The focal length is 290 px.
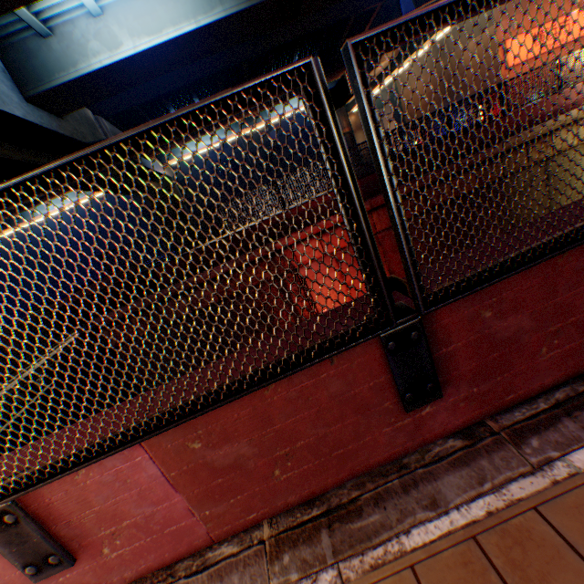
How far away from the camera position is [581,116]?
12.2 m

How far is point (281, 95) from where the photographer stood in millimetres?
1109

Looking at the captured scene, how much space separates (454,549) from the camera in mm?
1458

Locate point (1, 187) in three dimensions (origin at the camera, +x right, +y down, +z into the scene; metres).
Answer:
(-1.01, -0.36, 1.02)

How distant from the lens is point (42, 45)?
9.53 metres

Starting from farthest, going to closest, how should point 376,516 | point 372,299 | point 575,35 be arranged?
point 575,35 > point 376,516 > point 372,299

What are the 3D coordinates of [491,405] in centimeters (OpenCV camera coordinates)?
(133, 76, 194)

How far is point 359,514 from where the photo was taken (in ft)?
5.70

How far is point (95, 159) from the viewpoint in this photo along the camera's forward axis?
1082 millimetres

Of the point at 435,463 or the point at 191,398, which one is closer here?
the point at 191,398

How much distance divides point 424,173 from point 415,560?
13458mm

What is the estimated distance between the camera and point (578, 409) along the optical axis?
1.79 m

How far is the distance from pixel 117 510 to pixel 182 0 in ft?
45.6

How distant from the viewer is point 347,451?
6.12 ft

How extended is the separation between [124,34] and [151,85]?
7.90 m

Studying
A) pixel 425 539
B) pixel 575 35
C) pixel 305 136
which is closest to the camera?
pixel 425 539

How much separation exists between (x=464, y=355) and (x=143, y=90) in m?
21.2

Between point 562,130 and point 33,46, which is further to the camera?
point 562,130

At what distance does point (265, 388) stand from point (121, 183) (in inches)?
47.4

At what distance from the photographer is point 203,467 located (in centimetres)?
173

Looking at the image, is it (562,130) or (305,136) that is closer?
(562,130)

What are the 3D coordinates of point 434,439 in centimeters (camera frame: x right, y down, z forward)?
(95, 98, 195)

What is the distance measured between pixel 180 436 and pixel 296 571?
0.98 m
